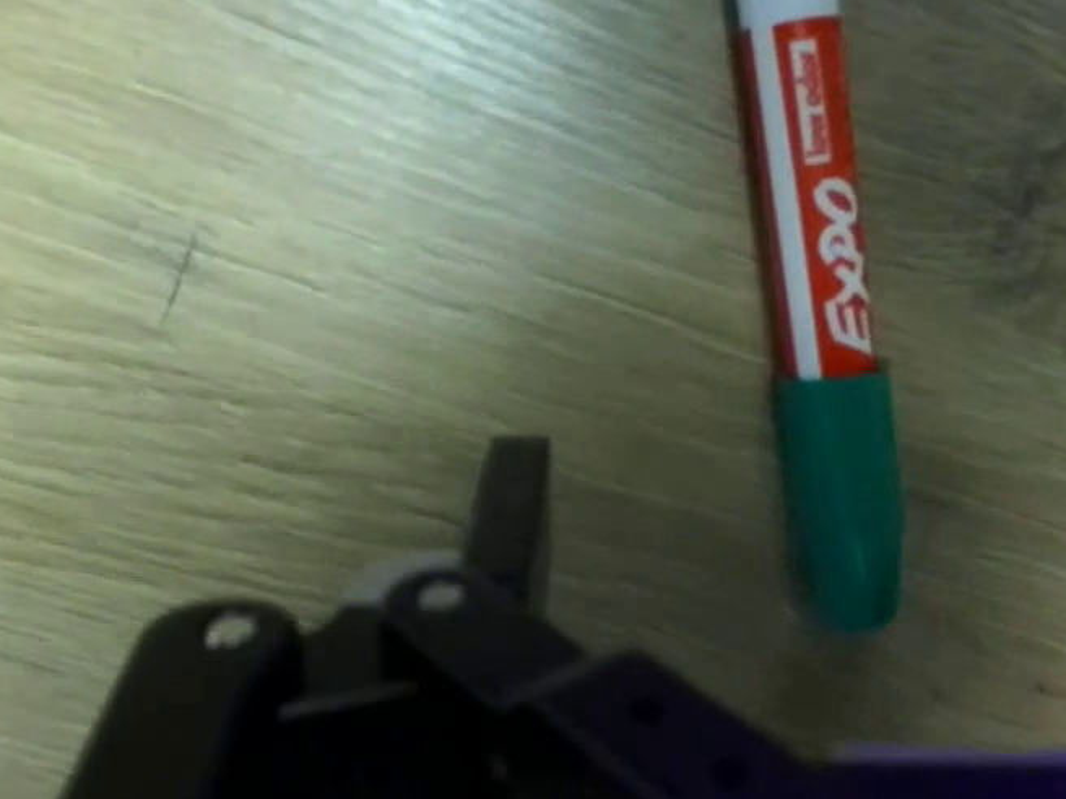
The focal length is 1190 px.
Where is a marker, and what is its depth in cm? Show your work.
Position in the image: (811, 200)
Opposite edges: (762, 282), (864, 270)
Size in pixels = √((864 - 762)² + (282 - 270)²) = 103 px
Physical size ≈ 1.9 cm
Distance = focal length × physical size / size in pixels = 1190 × 1.9 / 103 = 22.0 cm
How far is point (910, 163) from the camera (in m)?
0.231
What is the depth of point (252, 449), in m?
0.220
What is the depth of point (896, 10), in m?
0.226
